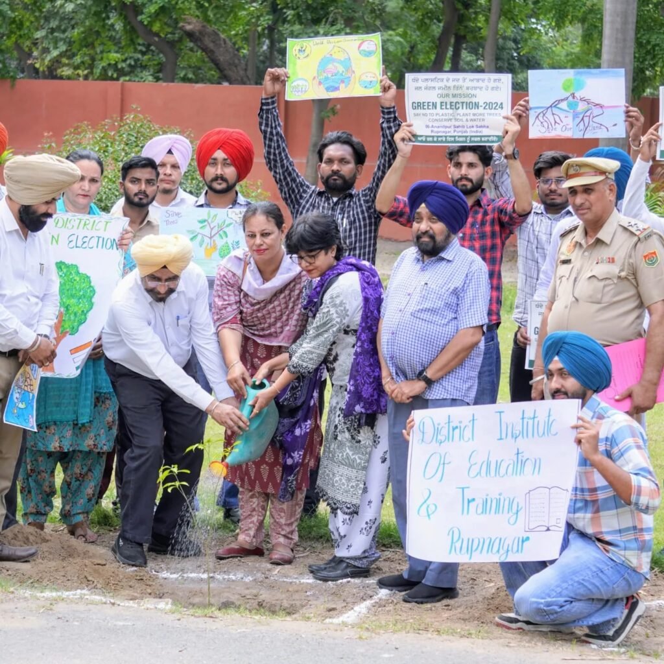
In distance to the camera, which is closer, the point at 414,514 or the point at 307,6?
the point at 414,514

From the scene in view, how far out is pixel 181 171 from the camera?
1444cm

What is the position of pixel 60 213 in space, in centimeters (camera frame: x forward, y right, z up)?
(1309, -162, 71)

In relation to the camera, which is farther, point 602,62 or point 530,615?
point 602,62

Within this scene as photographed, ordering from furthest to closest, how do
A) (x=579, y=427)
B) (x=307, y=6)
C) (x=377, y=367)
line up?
(x=307, y=6)
(x=377, y=367)
(x=579, y=427)

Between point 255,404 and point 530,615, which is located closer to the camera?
point 530,615

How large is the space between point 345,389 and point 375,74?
7.48ft

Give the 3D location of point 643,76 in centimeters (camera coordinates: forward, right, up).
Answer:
(4253, 602, 495)

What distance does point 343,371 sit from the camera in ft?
39.0

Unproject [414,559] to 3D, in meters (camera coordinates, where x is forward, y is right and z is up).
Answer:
(11.26, 0.42, -1.16)

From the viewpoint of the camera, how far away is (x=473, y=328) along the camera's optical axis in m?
10.9

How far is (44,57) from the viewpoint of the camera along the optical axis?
59216 millimetres

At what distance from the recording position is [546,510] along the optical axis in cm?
968

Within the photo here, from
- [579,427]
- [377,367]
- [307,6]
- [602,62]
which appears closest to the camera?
[579,427]

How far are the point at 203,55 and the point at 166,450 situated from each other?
4600cm

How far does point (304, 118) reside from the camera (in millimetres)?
42439

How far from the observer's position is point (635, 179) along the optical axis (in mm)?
12071

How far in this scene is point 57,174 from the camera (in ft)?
38.2

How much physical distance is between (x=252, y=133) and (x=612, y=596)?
110 feet

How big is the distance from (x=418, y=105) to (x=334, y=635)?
469 centimetres

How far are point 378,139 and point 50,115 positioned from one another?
23.3ft

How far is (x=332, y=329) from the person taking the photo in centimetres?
1160

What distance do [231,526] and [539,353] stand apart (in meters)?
2.97
